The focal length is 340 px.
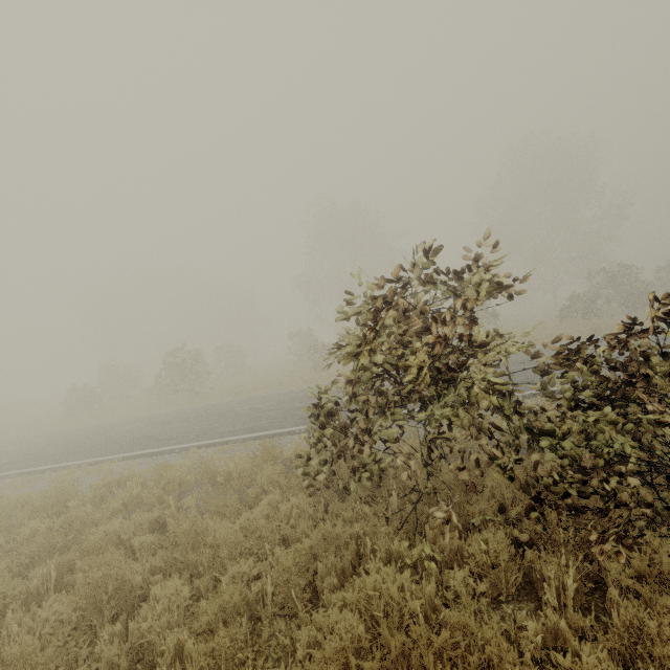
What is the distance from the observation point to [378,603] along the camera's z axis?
9.93ft

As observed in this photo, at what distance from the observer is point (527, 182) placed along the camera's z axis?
3369 centimetres

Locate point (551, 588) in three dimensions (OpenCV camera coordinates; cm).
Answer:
(196, 230, 304)

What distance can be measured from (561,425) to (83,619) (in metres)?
6.01

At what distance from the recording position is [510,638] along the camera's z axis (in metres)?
2.92

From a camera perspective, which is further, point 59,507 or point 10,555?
point 59,507

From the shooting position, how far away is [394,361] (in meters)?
3.74

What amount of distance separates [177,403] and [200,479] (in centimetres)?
1496

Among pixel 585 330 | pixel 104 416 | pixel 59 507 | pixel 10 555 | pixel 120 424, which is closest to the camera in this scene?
pixel 10 555

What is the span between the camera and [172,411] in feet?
55.2

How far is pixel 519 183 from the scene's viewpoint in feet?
113

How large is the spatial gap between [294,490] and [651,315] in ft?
16.4

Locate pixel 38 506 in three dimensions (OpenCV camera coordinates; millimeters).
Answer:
(-5817, 3355, 6566)

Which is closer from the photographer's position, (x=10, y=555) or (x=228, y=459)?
(x=10, y=555)

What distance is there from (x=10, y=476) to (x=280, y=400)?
8.89 meters

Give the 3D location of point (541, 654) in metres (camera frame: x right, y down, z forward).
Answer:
(1.67, 2.58, 2.71)

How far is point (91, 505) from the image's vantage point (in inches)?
277

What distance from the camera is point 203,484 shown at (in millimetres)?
7242

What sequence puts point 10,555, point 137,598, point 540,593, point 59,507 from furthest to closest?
point 59,507 → point 10,555 → point 137,598 → point 540,593

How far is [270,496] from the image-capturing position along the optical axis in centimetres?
534

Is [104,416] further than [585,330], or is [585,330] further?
[104,416]
